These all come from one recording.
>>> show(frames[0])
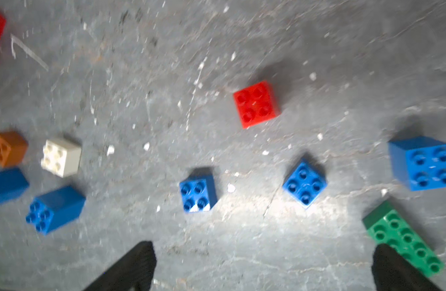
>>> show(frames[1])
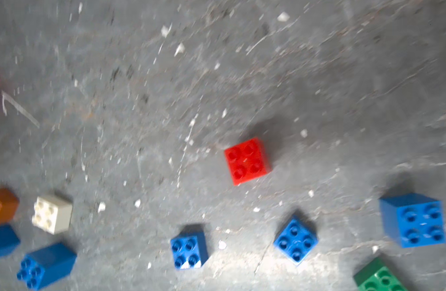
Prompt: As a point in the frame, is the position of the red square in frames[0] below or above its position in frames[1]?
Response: above

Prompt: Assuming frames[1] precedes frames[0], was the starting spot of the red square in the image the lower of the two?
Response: yes

